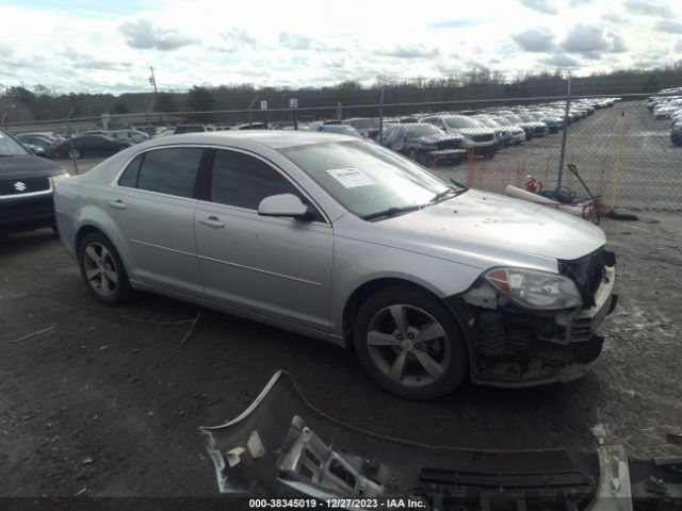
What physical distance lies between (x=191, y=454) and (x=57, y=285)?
11.8 feet

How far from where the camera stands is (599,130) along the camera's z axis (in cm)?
1388

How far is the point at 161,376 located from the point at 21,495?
1.12 m

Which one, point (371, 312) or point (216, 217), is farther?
point (216, 217)

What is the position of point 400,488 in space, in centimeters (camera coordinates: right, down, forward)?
(25, 99, 214)

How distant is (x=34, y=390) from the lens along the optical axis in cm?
335

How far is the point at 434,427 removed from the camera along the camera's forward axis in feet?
9.20

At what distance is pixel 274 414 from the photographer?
7.91 ft

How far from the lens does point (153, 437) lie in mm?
2822

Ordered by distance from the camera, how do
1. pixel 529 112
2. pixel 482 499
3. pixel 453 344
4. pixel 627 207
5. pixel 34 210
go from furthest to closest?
pixel 529 112 > pixel 627 207 > pixel 34 210 > pixel 453 344 > pixel 482 499

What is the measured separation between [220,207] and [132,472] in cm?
184

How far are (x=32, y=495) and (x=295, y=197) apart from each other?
2.10m

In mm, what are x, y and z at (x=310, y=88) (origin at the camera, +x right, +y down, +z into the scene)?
(-947, -5202, 15648)

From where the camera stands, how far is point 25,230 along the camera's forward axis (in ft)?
22.5

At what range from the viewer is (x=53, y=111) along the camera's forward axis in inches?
947

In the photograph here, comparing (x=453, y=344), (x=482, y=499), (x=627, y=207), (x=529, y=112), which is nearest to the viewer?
(x=482, y=499)

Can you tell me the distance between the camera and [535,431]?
2.76m

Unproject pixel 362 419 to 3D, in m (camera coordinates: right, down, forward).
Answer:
(0.13, 0.95, 2.89)

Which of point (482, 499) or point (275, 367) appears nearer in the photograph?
point (482, 499)

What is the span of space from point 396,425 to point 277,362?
1.09 meters

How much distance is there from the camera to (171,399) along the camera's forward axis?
318 centimetres

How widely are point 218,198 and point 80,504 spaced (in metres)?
2.11

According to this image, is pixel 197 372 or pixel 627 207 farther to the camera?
pixel 627 207
